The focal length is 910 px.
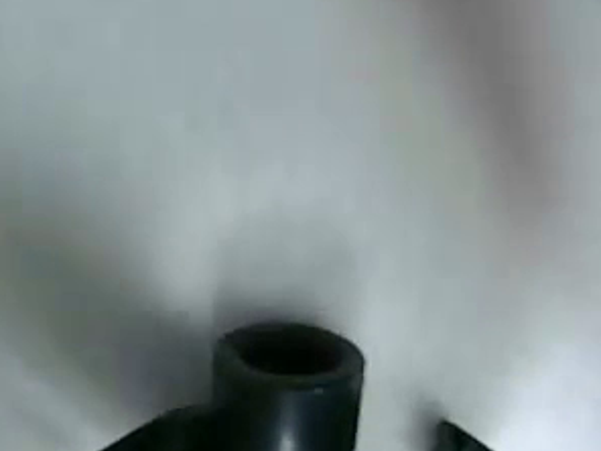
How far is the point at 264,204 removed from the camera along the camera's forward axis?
0.475 feet

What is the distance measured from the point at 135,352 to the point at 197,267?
0.062ft

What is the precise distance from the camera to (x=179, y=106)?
0.454 feet

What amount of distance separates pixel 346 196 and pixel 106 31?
43 millimetres

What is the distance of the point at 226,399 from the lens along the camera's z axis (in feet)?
0.415

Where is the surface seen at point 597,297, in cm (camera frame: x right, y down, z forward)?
(5.0, 1.2, 15.5)

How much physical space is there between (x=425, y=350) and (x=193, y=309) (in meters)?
0.040

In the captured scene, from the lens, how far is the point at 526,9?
0.447ft

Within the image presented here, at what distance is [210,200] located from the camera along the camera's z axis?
144mm

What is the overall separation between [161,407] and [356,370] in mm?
43

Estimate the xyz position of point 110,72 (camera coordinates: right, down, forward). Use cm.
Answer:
(-2.8, -2.2, 13.6)

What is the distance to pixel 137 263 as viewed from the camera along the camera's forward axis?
0.147 meters

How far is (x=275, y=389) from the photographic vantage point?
0.122m

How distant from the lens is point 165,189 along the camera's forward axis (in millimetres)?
143

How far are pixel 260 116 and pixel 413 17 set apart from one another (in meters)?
0.026

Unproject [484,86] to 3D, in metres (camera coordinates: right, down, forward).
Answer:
(0.027, -0.021, 0.140)

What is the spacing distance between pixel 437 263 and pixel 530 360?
0.084 feet

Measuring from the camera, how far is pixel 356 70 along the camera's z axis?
13.7cm
